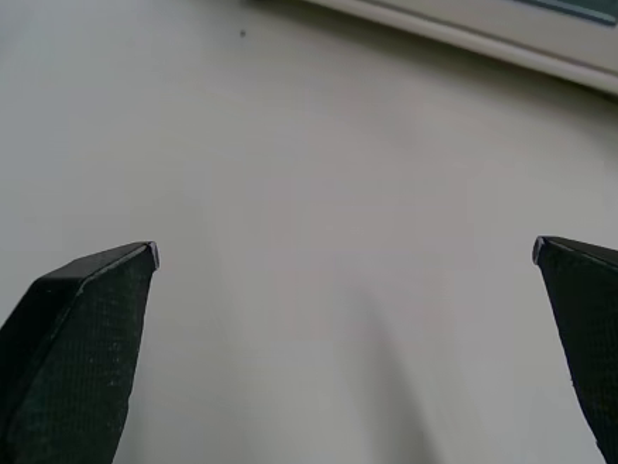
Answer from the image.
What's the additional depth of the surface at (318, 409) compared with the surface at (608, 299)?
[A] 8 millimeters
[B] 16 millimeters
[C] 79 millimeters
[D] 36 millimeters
C
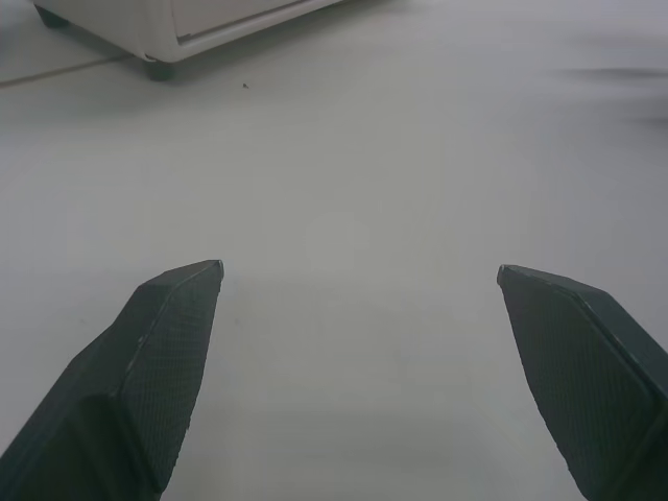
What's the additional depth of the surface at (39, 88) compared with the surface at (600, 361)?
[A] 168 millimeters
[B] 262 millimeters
A
